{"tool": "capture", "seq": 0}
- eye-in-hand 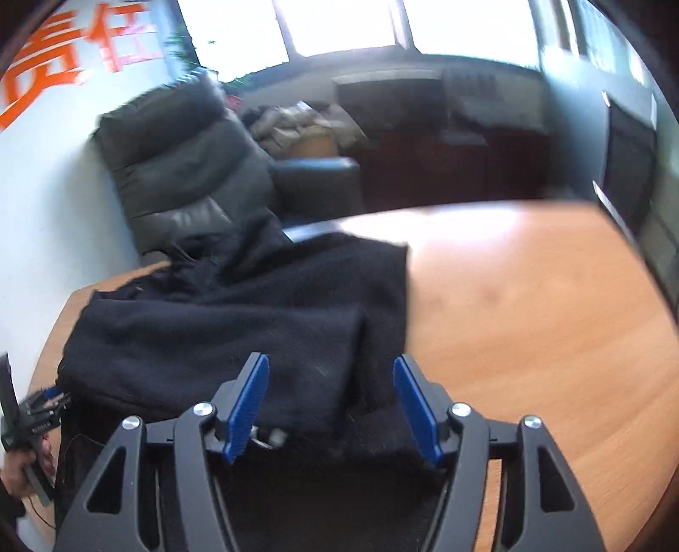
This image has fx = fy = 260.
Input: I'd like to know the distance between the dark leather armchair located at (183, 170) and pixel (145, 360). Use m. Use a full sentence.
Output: A straight line from the dark leather armchair located at (183, 170) to pixel (145, 360) would be 0.808 meters long.
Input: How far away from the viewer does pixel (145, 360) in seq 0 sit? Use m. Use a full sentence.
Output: Relative to the camera, pixel (145, 360) in seq 0 sits at a depth of 0.251 meters.
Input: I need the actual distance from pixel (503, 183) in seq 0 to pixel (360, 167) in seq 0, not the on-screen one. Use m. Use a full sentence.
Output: A string stretched from pixel (503, 183) in seq 0 to pixel (360, 167) in seq 0 would measure 0.823 meters.
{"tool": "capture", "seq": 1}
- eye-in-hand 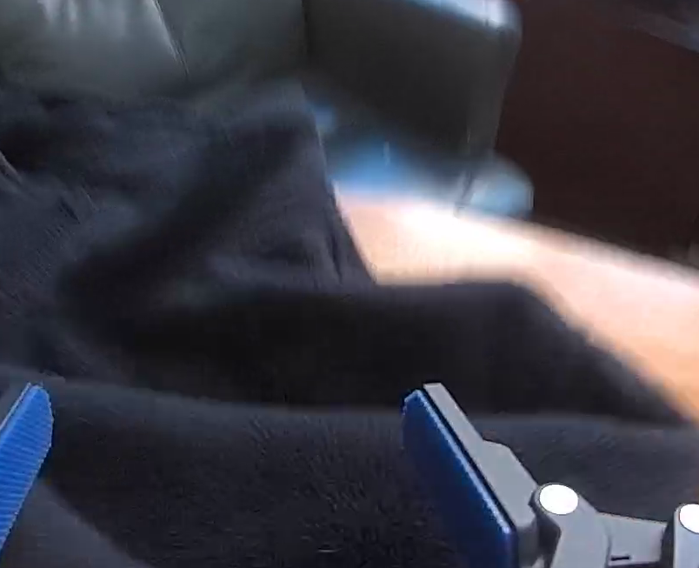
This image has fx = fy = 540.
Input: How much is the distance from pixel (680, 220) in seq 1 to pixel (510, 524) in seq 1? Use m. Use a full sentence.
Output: In the real scene, pixel (680, 220) in seq 1 and pixel (510, 524) in seq 1 are separated by 1.489 meters, point to point.
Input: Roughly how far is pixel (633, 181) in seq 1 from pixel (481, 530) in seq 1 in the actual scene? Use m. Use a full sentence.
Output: The distance separating pixel (633, 181) in seq 1 and pixel (481, 530) in seq 1 is roughly 1.319 meters.
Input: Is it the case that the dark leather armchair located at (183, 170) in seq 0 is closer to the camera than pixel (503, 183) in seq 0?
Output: Yep.
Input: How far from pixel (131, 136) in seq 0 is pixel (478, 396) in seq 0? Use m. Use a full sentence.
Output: Taking depth into account, pixel (478, 396) in seq 0 and pixel (131, 136) in seq 0 are 1.135 meters apart.
